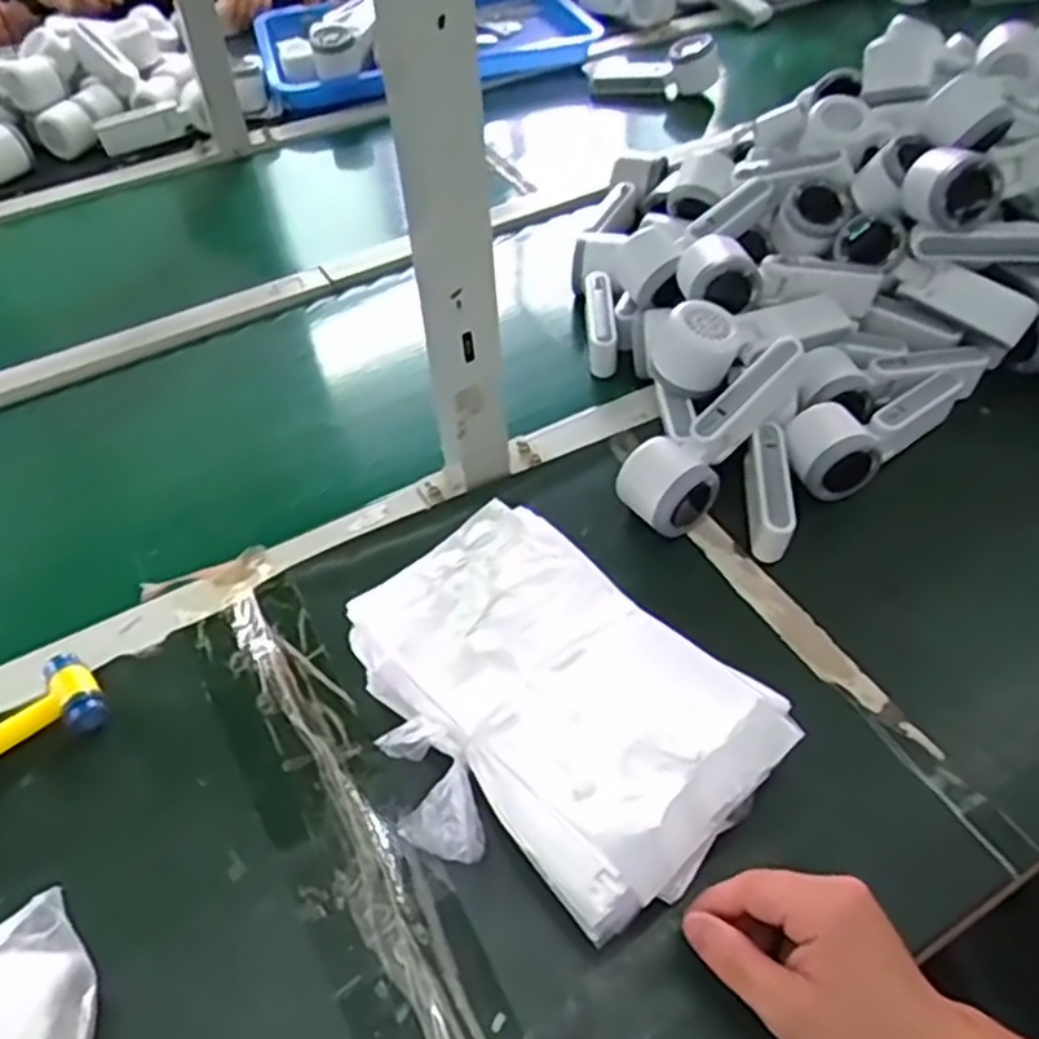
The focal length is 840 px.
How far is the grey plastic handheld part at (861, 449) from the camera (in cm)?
67.3
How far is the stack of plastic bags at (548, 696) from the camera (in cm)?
50.5
